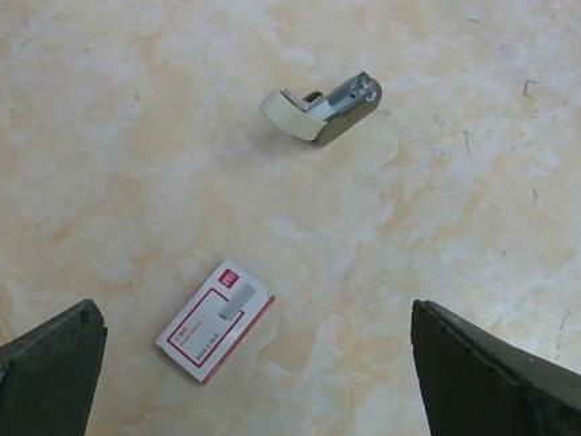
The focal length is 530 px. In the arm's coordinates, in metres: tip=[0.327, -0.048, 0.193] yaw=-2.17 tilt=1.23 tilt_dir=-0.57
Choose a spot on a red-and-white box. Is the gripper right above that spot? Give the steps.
Red-and-white box: at (230, 302)
Spot straight below the gripper: (288, 383)
Gap right in the picture ≈ -0.033 m
Gap up in the picture ≈ 0.047 m
Picture right, in the arm's axes = (cos(yaw), sin(yaw)) = (cos(-2.17), sin(-2.17)) = (-0.564, -0.826)
Picture up, in the arm's axes = (-sin(yaw), cos(yaw)) = (0.826, -0.564)
Move = gap right × picture right + gap up × picture up = -0.033 × (-0.564, -0.826) + 0.047 × (0.826, -0.564) = (0.057, 0.001) m
Goal = tip + move = (0.327, -0.048) + (0.057, 0.001) = (0.384, -0.047) m
Length of the move = √(0.057² + 0.001²) = 0.057 m
Lined up (within 0.02 m)? 0.057 ≥ 0.02, so no
